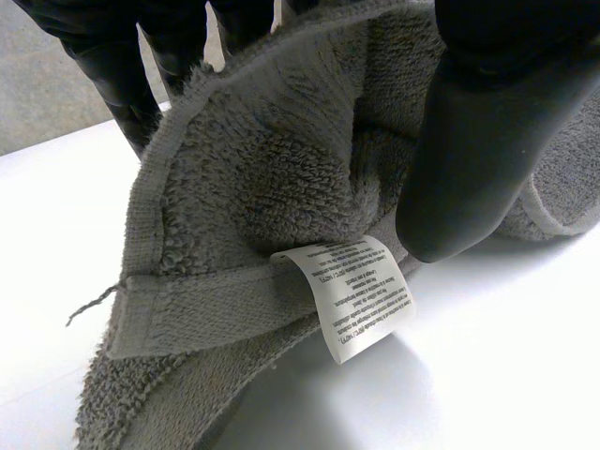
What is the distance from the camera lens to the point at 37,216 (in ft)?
1.282

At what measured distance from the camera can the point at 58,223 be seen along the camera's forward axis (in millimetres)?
369

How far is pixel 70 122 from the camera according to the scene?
59.0 centimetres

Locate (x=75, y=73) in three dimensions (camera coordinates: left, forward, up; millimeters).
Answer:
(349, 564, 239)

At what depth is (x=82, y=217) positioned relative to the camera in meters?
0.370

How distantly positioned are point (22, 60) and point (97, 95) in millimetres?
100

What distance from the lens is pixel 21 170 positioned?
508mm

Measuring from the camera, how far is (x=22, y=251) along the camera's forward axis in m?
0.338

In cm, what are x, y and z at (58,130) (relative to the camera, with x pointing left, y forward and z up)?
(39.1, 58.8, 15.7)

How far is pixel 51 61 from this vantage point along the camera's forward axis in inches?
21.47

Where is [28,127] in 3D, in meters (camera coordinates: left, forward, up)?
(0.426, 0.571, 0.158)

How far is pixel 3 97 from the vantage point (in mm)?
541

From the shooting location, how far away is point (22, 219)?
38.9 cm
